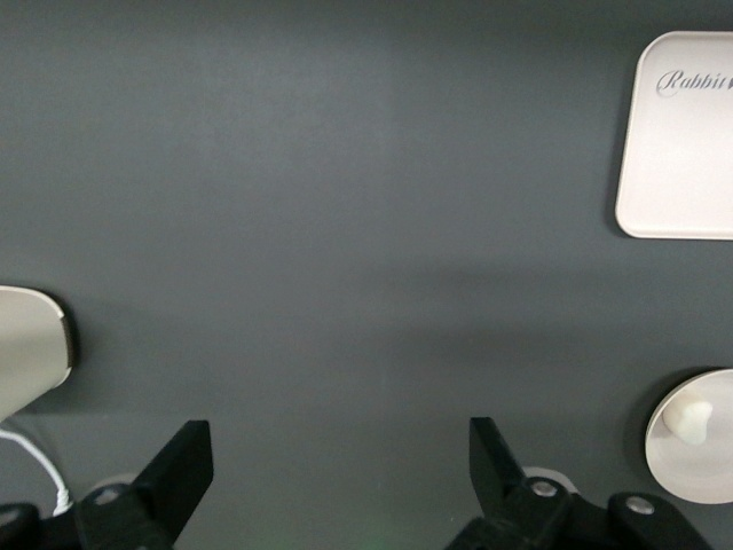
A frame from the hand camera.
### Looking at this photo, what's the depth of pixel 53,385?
The depth is 54.4 centimeters.

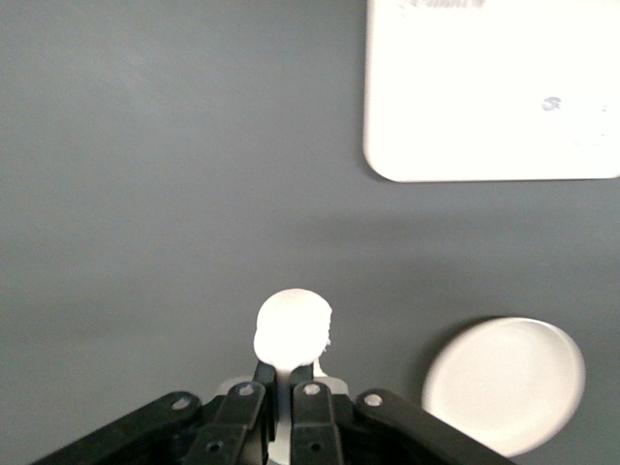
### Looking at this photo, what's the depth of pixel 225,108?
The depth is 36.7 centimeters.

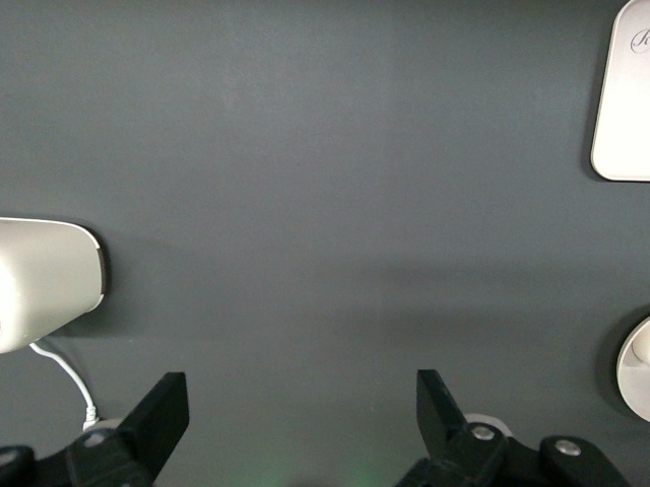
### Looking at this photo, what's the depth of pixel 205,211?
The depth is 54.8 centimeters.

